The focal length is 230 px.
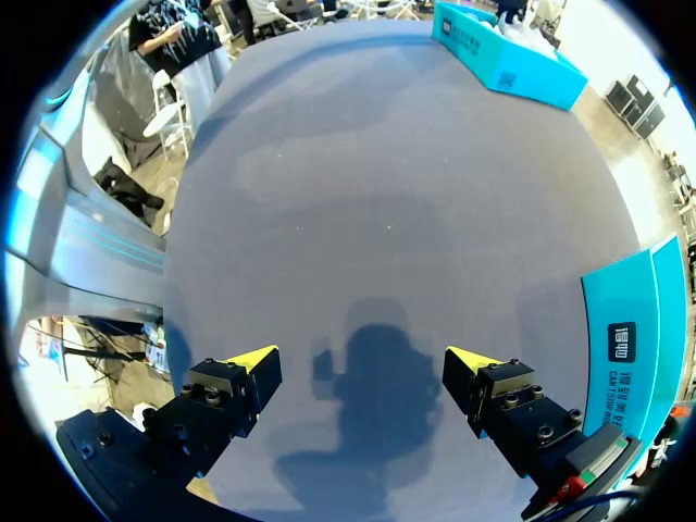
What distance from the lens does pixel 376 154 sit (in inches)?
11.31

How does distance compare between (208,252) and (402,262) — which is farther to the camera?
(208,252)

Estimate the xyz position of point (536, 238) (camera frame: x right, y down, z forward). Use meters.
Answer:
(0.236, -0.039, 0.245)

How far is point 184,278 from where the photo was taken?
0.265 meters

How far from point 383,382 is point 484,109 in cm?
46.9

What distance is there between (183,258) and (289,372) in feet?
0.787

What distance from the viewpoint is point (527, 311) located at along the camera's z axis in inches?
8.90

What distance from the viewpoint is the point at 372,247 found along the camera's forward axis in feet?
0.844

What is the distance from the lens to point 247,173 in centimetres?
29.8

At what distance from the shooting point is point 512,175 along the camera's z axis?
10.58 inches

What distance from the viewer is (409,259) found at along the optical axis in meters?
0.251

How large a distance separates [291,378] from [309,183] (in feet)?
0.801

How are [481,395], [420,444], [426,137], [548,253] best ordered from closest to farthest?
[481,395] → [420,444] → [548,253] → [426,137]

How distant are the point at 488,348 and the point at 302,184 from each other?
308 mm

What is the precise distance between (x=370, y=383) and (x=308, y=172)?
275mm

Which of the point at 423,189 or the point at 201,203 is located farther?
the point at 201,203

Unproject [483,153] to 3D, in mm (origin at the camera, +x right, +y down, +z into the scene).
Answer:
(181, -171, 280)

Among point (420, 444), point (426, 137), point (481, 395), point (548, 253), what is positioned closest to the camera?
point (481, 395)

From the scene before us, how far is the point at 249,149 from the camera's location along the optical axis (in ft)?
1.019

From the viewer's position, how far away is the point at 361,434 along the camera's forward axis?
0.209 meters

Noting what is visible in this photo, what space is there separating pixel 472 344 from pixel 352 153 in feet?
0.939

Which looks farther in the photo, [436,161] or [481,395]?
[436,161]

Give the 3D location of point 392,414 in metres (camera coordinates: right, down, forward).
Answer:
(0.032, 0.162, 0.213)
